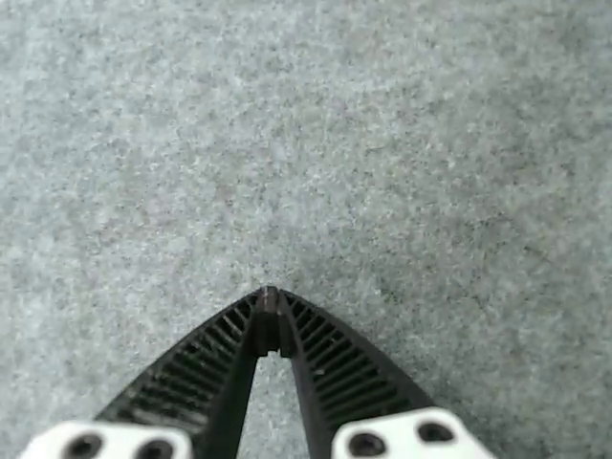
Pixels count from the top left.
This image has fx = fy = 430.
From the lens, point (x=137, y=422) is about 7.9 centimeters away.
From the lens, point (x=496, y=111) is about 12.5 centimeters away.
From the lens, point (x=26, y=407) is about 14.2 centimeters away.
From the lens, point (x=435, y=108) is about 12.8 centimeters away.
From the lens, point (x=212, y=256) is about 13.5 centimeters away.
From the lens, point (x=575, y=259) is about 11.8 centimeters away.
